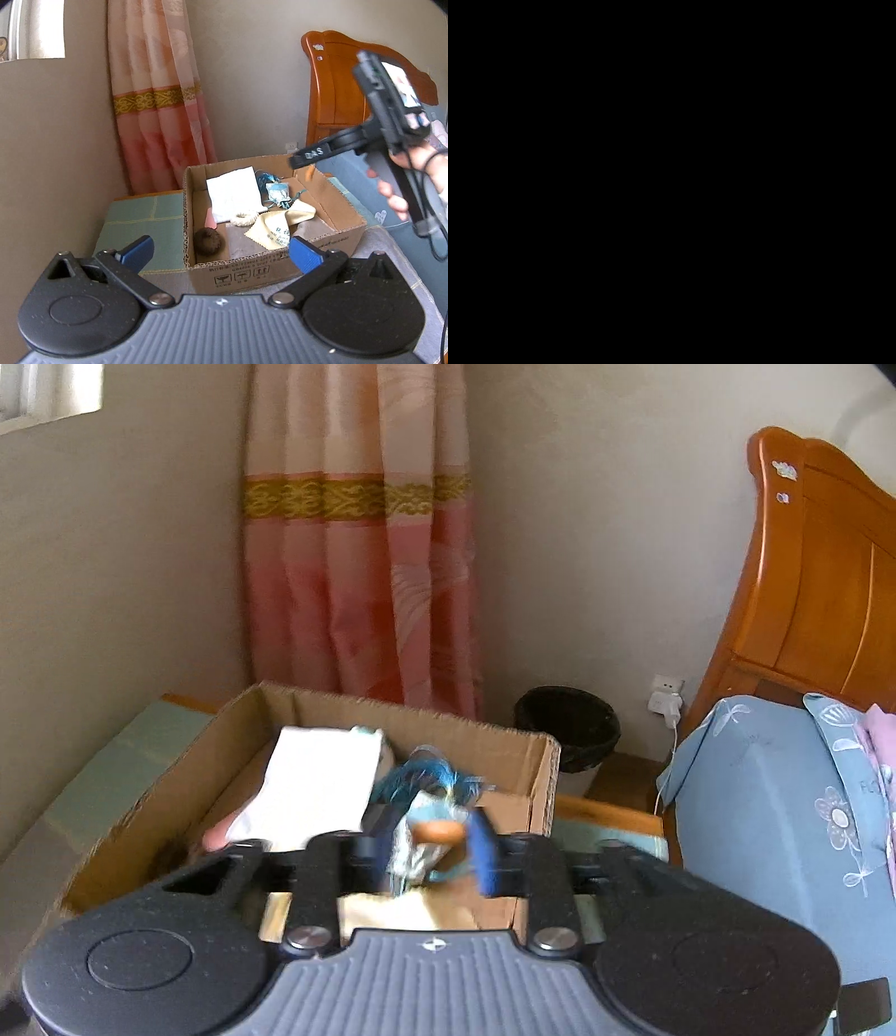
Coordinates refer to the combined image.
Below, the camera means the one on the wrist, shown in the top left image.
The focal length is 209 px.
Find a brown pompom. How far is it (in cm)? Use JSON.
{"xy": [208, 240], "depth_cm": 30.4}
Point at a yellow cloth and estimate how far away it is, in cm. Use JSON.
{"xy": [278, 227], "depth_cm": 30.0}
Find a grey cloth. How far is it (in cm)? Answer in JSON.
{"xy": [378, 246], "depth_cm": 28.1}
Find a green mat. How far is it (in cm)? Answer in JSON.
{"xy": [140, 218], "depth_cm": 39.9}
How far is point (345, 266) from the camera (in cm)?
8.1
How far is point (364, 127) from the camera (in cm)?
14.5
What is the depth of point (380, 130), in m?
0.13
